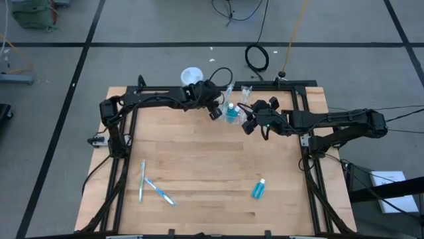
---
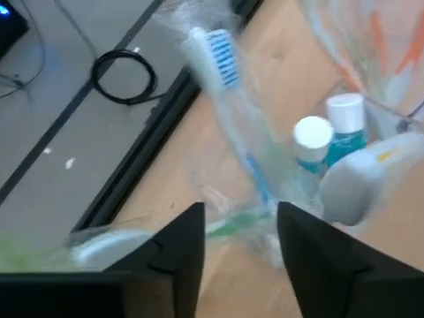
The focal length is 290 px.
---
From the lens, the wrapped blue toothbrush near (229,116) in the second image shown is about 143 mm away.
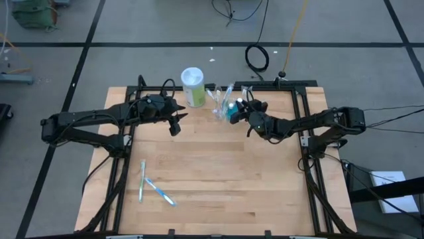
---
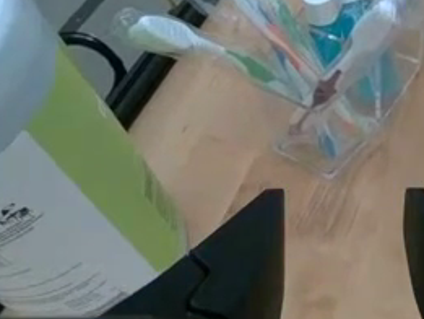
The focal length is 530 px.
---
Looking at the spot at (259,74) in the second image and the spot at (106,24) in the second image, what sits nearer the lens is the spot at (259,74) in the second image.
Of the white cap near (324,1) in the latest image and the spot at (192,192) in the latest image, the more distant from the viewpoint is the spot at (192,192) in the latest image.
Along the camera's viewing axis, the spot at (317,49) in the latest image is 337 mm out.
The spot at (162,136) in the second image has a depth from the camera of 293 mm.
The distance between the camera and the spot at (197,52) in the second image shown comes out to 126 mm.
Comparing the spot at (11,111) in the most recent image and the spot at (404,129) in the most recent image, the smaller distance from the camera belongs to the spot at (11,111) in the most recent image.
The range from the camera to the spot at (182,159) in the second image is 287 mm.
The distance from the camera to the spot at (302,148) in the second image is 165 mm.
